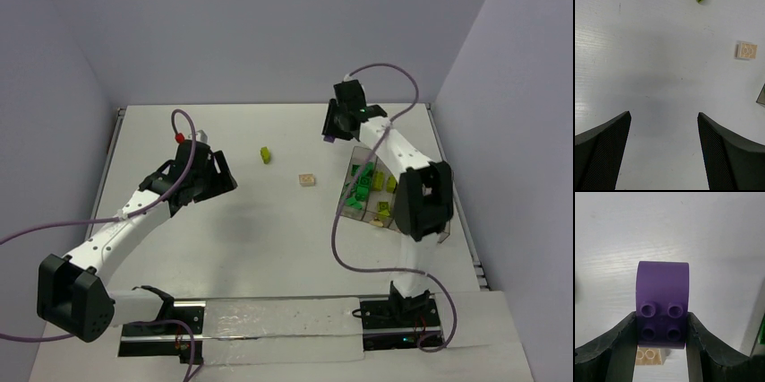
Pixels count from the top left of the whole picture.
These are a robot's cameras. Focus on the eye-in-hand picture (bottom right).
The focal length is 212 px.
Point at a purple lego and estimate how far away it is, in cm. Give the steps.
Position in the image: (662, 300)
Opposite edges: (660, 347), (663, 262)
Span in pixels = √((663 - 660)² + (347 - 262)²) = 85 px
Actual span ≈ 5.6 cm
Depth = focal length × actual span / span in pixels = 212 × 5.6 / 85 = 14.0 cm
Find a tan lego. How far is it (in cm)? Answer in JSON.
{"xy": [650, 356], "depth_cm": 27.9}
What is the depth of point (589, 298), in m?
0.308
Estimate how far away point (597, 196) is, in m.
0.278
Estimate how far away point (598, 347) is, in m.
0.083
